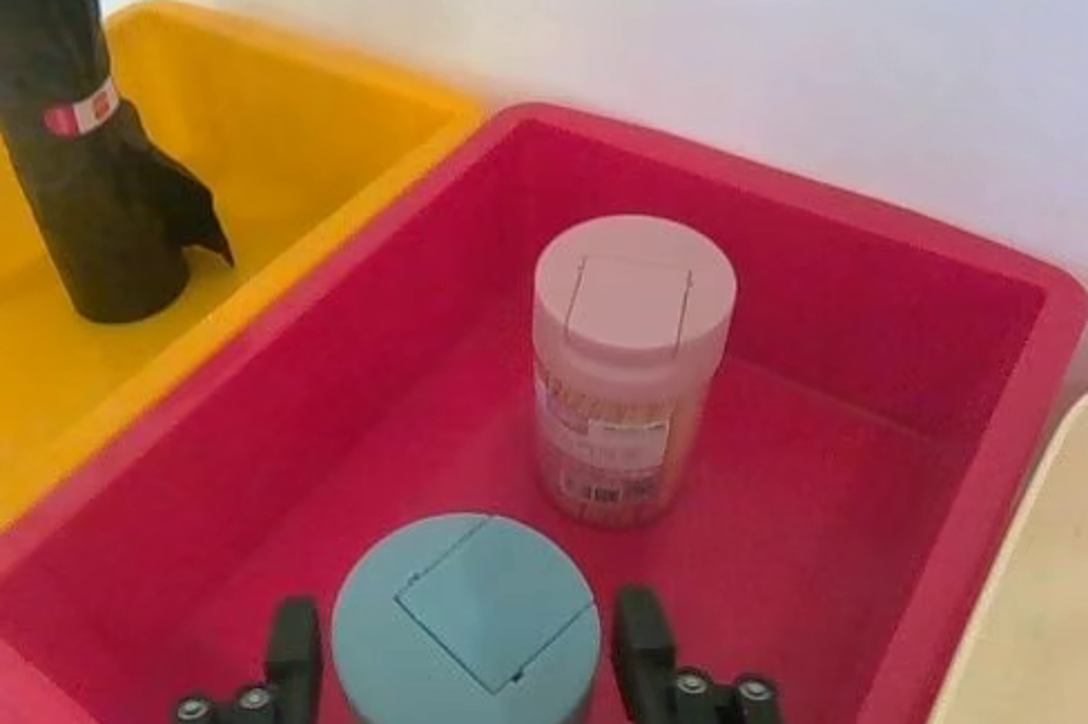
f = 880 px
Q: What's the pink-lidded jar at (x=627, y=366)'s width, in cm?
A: 5
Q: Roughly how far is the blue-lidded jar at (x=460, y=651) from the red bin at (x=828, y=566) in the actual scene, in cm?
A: 14
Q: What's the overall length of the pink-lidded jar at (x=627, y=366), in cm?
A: 9
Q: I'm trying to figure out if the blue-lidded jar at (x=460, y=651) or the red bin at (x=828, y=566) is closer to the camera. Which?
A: blue-lidded jar
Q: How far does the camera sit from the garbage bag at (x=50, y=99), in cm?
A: 27
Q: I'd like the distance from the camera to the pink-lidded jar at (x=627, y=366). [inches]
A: 8
